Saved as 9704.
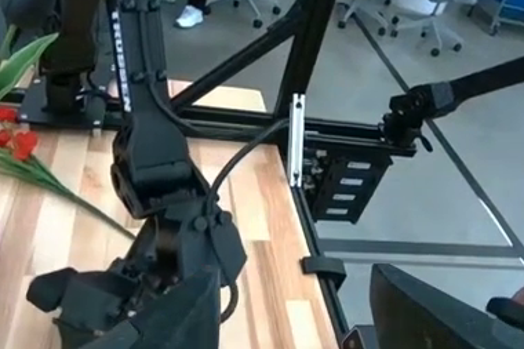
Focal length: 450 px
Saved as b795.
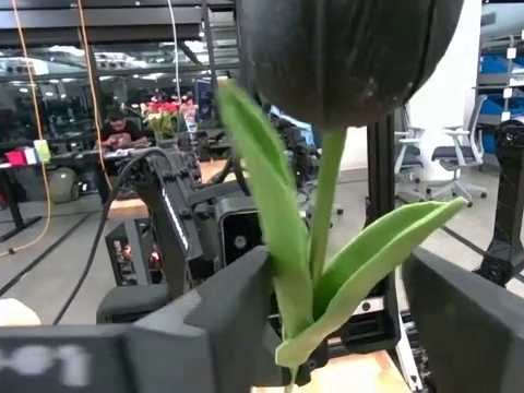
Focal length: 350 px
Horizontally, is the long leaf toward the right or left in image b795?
right
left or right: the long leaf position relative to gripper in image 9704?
left
